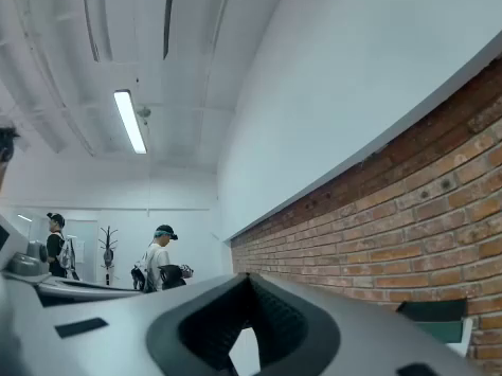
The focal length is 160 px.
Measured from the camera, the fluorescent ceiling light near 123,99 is 146 centimeters away.
